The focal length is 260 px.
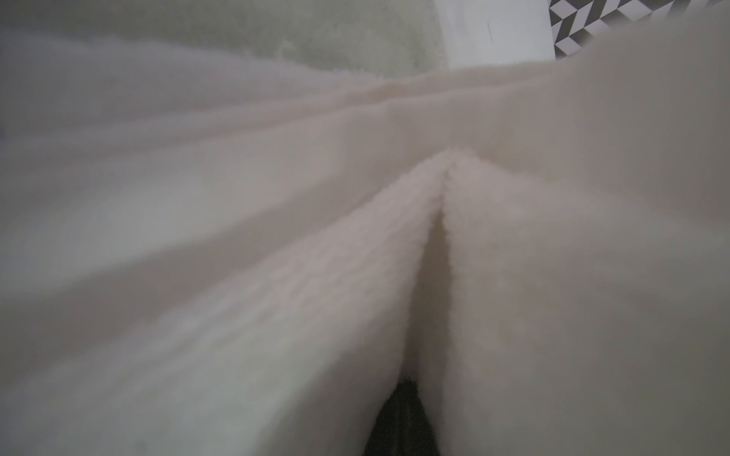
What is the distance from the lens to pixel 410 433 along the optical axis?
66 millimetres

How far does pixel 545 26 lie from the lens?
352 millimetres

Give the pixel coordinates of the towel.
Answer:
(356,236)

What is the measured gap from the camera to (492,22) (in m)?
0.24
